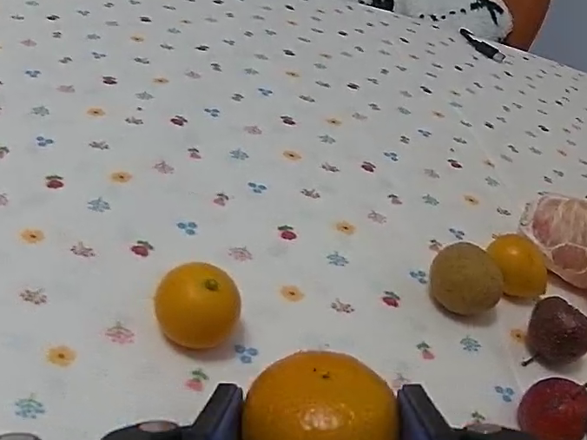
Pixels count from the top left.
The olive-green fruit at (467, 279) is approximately 1 in in width.
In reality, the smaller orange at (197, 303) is 1 in wide.
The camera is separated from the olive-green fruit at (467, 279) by 9 in.
